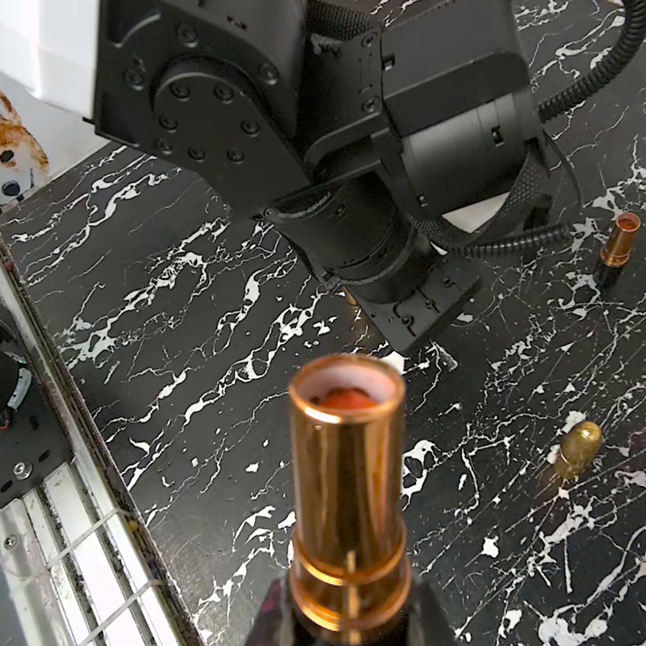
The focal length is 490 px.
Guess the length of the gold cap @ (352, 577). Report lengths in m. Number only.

0.040

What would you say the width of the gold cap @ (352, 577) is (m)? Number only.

0.015

